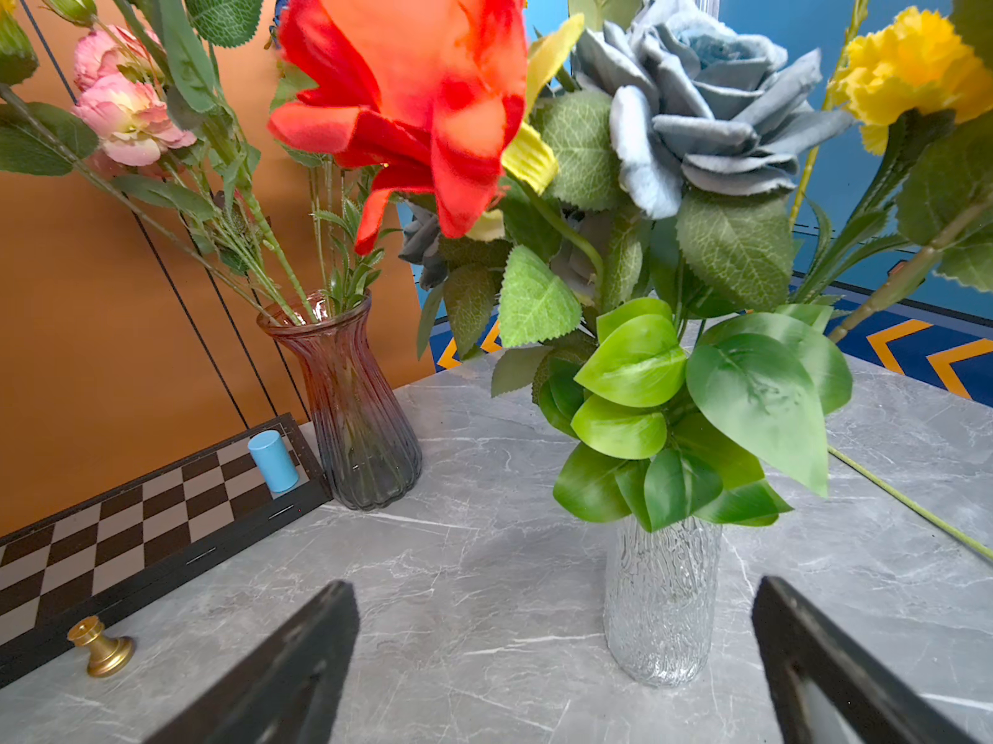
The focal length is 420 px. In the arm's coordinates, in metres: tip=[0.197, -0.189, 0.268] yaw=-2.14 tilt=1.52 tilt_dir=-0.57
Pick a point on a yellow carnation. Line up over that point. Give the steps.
Yellow carnation: at (909, 64)
Going straight down, the gripper lands: below the image
Offset right in the image ≈ 0.116 m
Offset up in the image ≈ 0.099 m
Image right, in the arm's axes = (cos(yaw), sin(yaw)) = (cos(-2.14), sin(-2.14)) = (-0.539, -0.842)
Image up, in the arm's axes = (-sin(yaw), cos(yaw)) = (0.842, -0.539)
Move = offset right · image right + offset up · image up = 0.116 · (-0.539, -0.842) + 0.099 · (0.842, -0.539) = (0.021, -0.151) m
Target = tip + move = (0.197, -0.189) + (0.021, -0.151) = (0.218, -0.340) m
Length of the move = √(0.021² + (-0.151)²) = 0.152 m
Lined up before moving (within 0.02 m)? 0.152 ≥ 0.02, so no
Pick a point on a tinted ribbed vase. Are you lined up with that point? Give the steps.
Tinted ribbed vase: at (355, 419)
Going straight down, the gripper lands: below the image
Offset right in the image ≈ -0.213 m
Offset up in the image ≈ 0.289 m
Image right, in the arm's axes = (cos(yaw), sin(yaw)) = (cos(-2.14), sin(-2.14)) = (-0.539, -0.842)
Image up, in the arm's axes = (-sin(yaw), cos(yaw)) = (0.842, -0.539)
Move = offset right · image right + offset up · image up = -0.213 · (-0.539, -0.842) + 0.289 · (0.842, -0.539) = (0.358, 0.024) m
Target = tip + move = (0.197, -0.189) + (0.358, 0.024) = (0.555, -0.165) m
Length of the move = √(0.358² + 0.024²) = 0.359 m
Lined up (within 0.02 m)? 0.359 ≥ 0.02, so no
